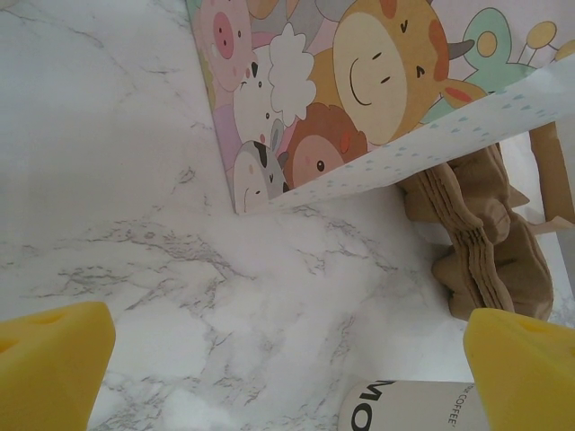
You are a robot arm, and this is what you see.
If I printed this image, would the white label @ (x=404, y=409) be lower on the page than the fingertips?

Yes.

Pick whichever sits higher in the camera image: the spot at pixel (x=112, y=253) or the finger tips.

The spot at pixel (x=112, y=253) is higher in the camera image.

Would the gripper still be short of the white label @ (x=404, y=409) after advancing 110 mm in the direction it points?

No

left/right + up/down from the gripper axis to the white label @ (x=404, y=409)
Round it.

It's 0.07 m right and 0.13 m down.

